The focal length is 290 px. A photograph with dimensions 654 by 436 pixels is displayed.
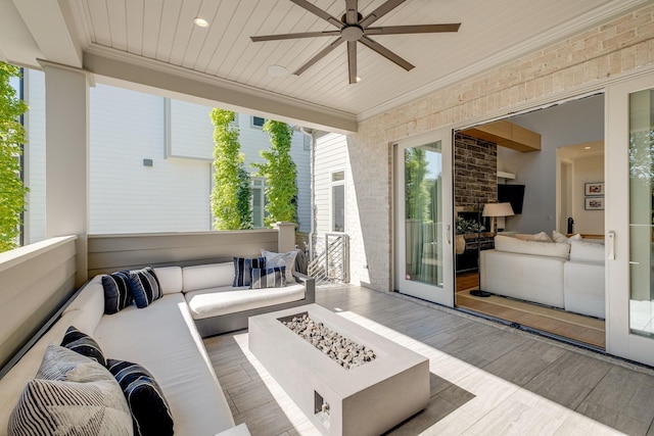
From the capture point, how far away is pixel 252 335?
2.73 meters

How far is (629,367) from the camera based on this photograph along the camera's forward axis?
98.0 inches

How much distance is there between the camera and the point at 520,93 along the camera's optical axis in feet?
10.6

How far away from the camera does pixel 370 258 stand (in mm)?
5301

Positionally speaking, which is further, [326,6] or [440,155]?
[440,155]

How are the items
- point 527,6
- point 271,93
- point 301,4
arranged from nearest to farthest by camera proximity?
point 301,4
point 527,6
point 271,93

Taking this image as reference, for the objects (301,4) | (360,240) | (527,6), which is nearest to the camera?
(301,4)

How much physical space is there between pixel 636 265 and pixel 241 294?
3838 millimetres

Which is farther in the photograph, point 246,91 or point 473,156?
point 473,156

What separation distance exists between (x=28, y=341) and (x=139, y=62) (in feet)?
10.1

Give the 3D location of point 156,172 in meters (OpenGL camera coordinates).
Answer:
(-4.08, 1.10, -6.98)

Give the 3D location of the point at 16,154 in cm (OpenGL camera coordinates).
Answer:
(-353, 72, -332)

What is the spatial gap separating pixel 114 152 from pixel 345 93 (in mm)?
5437

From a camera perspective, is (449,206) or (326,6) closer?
(326,6)

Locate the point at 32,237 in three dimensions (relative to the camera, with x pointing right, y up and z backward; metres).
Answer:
(-5.30, -0.35, -5.23)

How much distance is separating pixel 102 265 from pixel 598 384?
16.2 ft

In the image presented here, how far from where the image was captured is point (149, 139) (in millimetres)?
6902

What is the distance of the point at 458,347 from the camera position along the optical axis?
9.53ft

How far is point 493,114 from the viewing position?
11.6ft

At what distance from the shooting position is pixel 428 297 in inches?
172

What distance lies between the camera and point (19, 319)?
1.66 m

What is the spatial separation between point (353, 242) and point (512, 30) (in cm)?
392

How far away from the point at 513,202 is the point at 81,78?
29.3 ft
